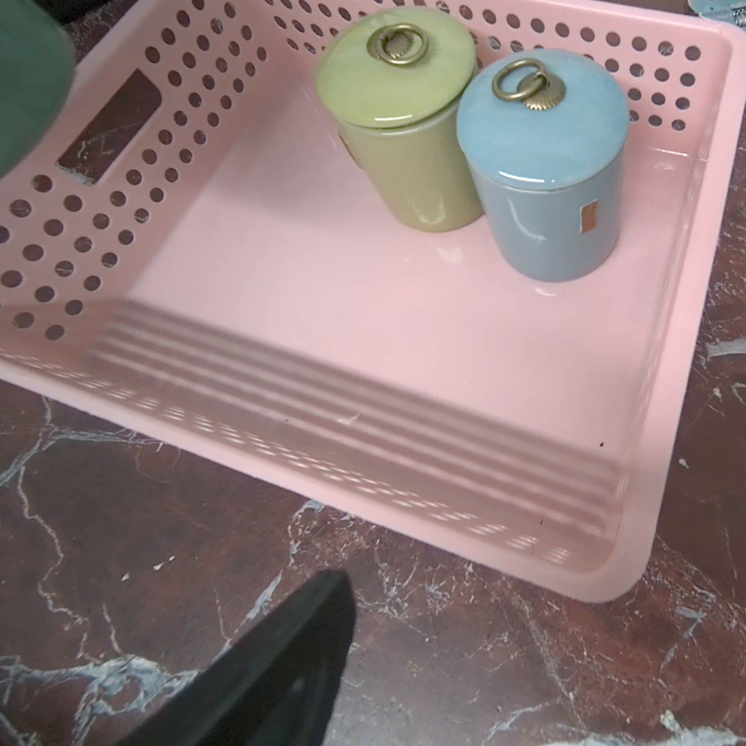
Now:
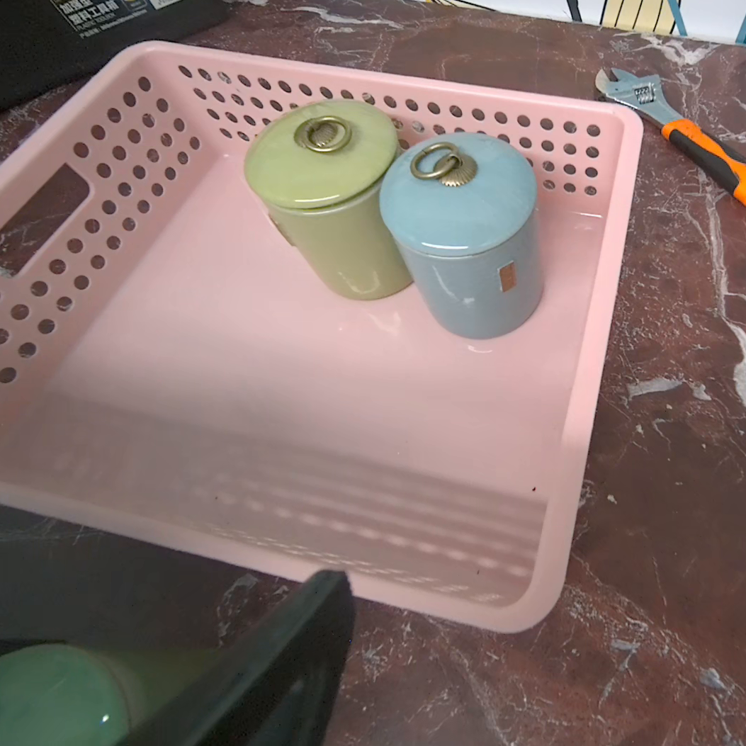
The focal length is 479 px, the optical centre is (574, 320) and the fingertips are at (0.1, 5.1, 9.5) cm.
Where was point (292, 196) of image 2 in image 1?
[363, 113]
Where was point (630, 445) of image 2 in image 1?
[706, 408]
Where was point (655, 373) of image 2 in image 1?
[737, 334]
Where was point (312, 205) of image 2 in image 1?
[383, 125]
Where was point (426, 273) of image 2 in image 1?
[499, 206]
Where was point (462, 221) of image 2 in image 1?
[545, 150]
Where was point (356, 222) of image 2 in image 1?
[429, 146]
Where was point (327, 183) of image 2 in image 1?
[401, 101]
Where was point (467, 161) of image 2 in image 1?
[554, 82]
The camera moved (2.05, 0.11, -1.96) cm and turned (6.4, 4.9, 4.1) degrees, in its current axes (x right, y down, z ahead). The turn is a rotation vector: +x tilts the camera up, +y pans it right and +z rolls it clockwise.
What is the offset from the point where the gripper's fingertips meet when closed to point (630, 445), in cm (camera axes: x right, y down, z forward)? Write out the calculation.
In image 1: (706, 408)
Lens distortion: small
Without the rotation = (706, 408) rotated by (-6.4, -4.9, -4.1) degrees = (674, 454)
Parallax in x = 674 - 630 = 44 px
Pixels from centre = 674 - 574 = 100 px
Depth = (focal length · move right - pixels from centre · move ahead) / parallax = (479 · 2.05 - 100 · (-1.96)) / 44 = (981.95 - (-196)) / 44 = 1177.95 / 44 = 26.8 cm
Right of the camera ≈ 3.2 cm
Down from the camera ≈ 6.5 cm
Offset = (right, down, depth) - fingertips = (3.2, 6.5, 26.8) - (0.1, 5.1, 9.5) = (3.1, 1.4, 17.3) cm
Would the fingertips close on that exact spot? no
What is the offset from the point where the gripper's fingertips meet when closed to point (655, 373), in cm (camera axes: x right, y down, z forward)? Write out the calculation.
In image 1: (737, 334)
Lens distortion: small
Without the rotation = (737, 334) rotated by (-6.4, -4.9, -4.1) degrees = (696, 377)
Parallax in x = 696 - 655 = 41 px
Pixels from centre = 696 - 574 = 122 px
Depth = (focal length · move right - pixels from centre · move ahead) / parallax = (479 · 2.05 - 122 · (-1.96)) / 41 = (981.95 - (-239.12)) / 41 = 1221.07 / 41 = 29.8 cm
Right of the camera ≈ 5.1 cm
Down from the camera ≈ 3.1 cm
Offset = (right, down, depth) - fingertips = (5.1, 3.1, 29.8) - (0.1, 5.1, 9.5) = (5.0, -2.0, 20.3) cm
Would the fingertips close on that exact spot? no
